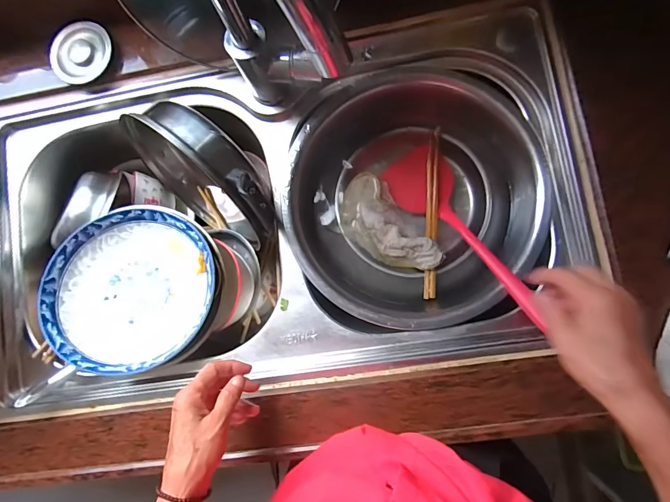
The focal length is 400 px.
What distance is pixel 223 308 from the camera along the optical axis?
527 millimetres

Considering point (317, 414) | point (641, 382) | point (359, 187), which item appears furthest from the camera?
point (359, 187)

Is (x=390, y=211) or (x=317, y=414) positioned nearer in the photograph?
(x=317, y=414)

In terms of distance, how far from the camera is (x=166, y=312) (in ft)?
1.69

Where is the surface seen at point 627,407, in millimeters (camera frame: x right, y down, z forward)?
(206, 110, 282)

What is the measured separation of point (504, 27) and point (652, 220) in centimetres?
28.4

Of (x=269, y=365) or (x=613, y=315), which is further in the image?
(x=269, y=365)

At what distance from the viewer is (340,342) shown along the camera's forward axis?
0.49 meters

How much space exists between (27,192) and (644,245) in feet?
2.58

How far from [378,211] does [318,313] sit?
0.549 ft

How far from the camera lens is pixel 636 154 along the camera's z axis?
0.46 metres

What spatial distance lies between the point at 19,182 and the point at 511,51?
676mm

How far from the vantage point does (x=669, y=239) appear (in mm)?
427

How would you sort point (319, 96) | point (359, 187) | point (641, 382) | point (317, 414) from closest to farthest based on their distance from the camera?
1. point (641, 382)
2. point (317, 414)
3. point (319, 96)
4. point (359, 187)

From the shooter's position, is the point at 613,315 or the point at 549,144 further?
the point at 549,144

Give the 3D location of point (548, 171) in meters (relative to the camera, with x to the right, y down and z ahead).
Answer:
(0.253, -0.094, 0.476)

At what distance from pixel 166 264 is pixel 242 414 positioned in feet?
0.75

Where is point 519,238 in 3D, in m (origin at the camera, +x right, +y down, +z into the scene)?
(0.230, -0.016, 0.497)

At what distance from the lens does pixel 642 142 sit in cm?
45.9

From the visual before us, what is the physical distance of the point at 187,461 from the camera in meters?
0.34

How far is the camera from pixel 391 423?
17.36 inches

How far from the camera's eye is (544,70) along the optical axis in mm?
474

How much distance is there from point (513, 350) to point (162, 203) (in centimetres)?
55.5
